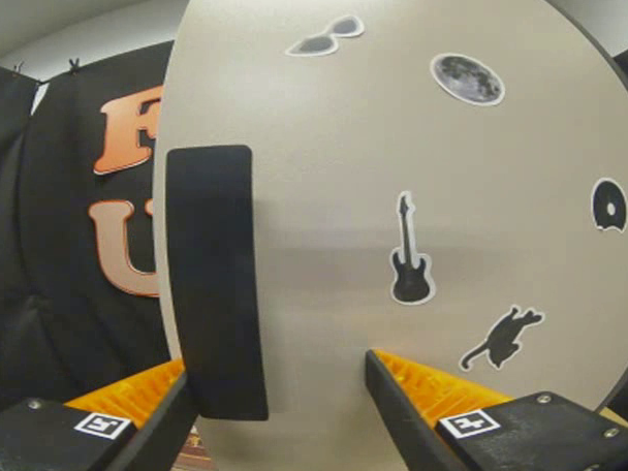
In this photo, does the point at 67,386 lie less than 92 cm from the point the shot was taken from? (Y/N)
Y

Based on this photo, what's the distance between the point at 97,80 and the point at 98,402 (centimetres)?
88.9 cm

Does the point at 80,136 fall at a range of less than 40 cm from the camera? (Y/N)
N

